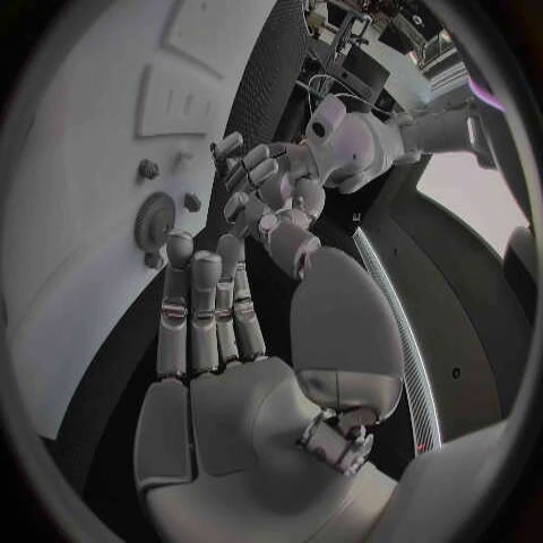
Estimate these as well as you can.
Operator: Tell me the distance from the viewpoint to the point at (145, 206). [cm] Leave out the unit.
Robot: 13.2
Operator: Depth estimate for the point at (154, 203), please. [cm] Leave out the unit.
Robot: 13.7
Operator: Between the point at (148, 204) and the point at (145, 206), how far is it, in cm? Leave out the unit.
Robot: 0.4
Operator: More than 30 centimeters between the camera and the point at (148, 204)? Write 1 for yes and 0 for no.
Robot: 0
